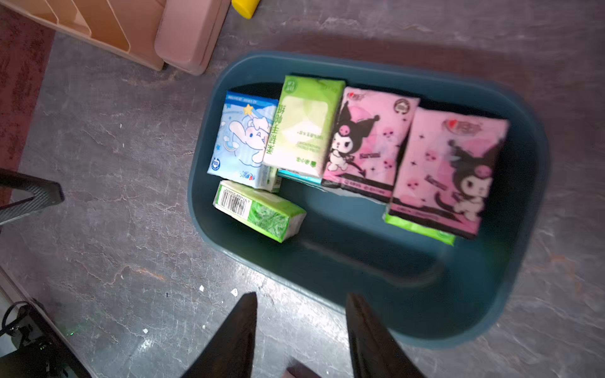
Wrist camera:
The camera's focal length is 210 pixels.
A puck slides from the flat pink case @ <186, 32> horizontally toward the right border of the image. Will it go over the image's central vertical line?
Yes
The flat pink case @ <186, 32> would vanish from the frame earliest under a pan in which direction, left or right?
Right
